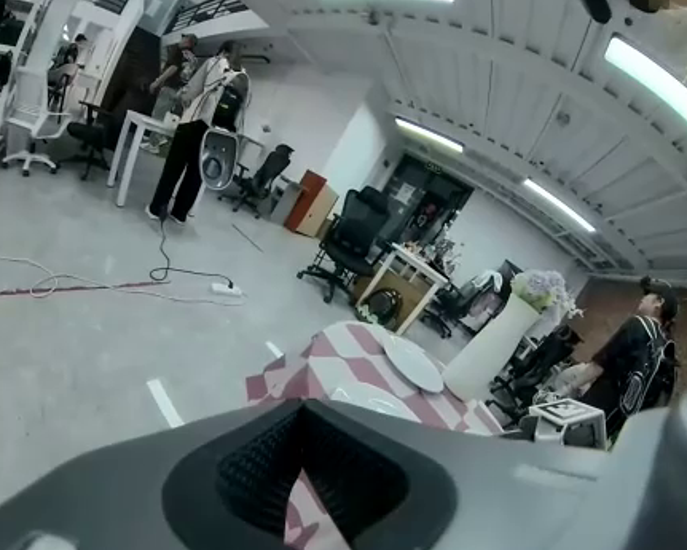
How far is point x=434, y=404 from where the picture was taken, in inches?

15.3 in, roughly.

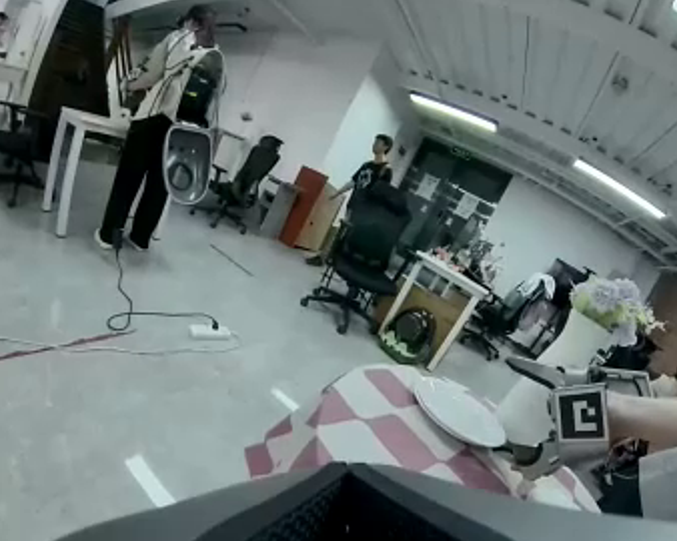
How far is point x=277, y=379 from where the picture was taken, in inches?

51.8 in, roughly.

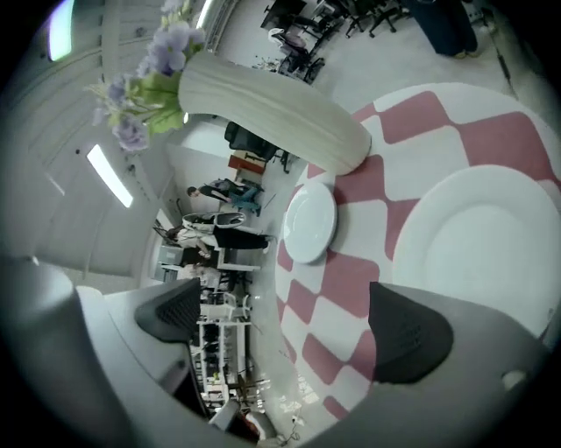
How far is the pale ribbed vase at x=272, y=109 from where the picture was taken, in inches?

4.5 in, roughly.

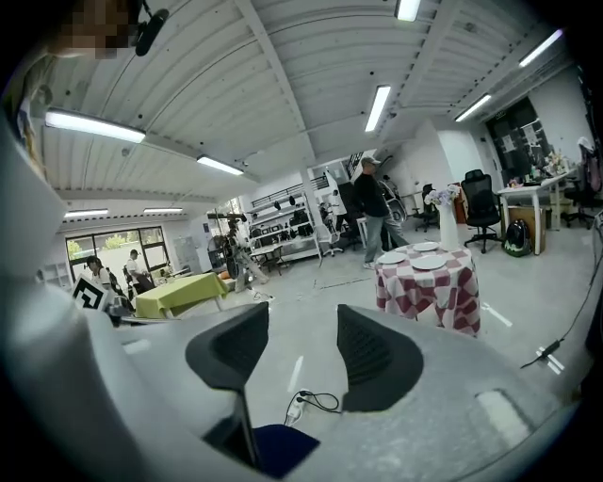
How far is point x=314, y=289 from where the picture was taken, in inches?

80.7 in, roughly.

